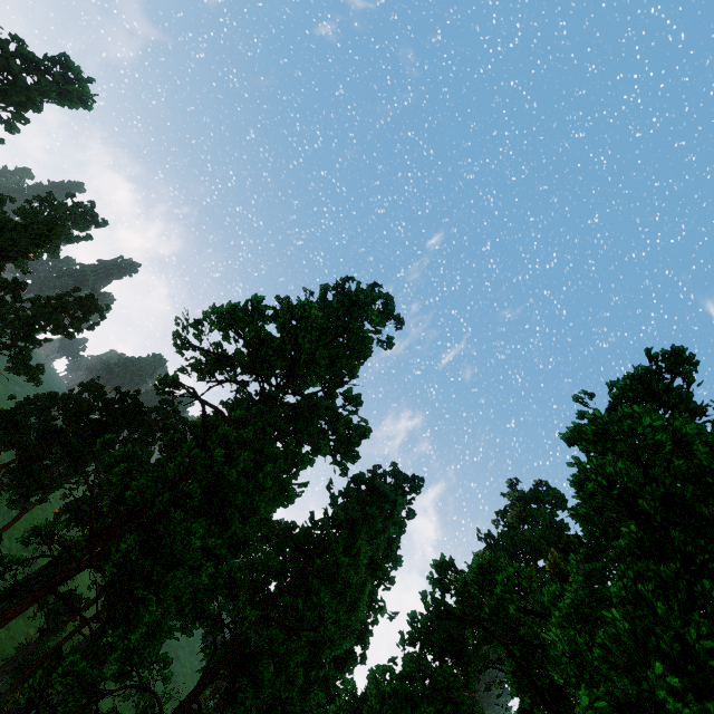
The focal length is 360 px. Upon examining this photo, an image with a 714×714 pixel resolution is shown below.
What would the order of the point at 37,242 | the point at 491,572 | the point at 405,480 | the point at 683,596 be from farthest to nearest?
the point at 37,242
the point at 405,480
the point at 491,572
the point at 683,596

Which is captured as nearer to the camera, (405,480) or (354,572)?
(354,572)

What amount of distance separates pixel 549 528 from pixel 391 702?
1749 inches

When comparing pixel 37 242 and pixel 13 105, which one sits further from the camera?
pixel 13 105

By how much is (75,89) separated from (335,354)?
81873 millimetres

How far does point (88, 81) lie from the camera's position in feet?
237

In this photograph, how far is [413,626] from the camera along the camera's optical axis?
55.9 ft

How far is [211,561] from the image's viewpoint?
1741 centimetres

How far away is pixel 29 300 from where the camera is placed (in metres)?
48.6

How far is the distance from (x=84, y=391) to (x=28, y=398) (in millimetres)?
5386

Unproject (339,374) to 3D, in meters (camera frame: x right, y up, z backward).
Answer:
(-1.54, -1.54, -31.83)

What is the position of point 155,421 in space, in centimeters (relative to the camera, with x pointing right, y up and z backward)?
(-2790, -889, -4947)

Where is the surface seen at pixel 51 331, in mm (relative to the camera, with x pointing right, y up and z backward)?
(-43108, 3546, -50438)

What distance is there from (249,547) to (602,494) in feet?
53.2

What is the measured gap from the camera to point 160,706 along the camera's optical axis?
625 inches

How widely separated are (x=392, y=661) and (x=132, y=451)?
18.1 m

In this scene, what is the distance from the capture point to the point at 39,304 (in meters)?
47.4

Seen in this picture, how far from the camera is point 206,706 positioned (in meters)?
39.2

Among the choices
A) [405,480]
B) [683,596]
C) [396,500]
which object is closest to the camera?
[683,596]

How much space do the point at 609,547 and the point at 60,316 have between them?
76022 mm

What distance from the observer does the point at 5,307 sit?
157 ft

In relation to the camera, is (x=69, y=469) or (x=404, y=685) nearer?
(x=404, y=685)

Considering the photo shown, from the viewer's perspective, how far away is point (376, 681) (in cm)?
1551
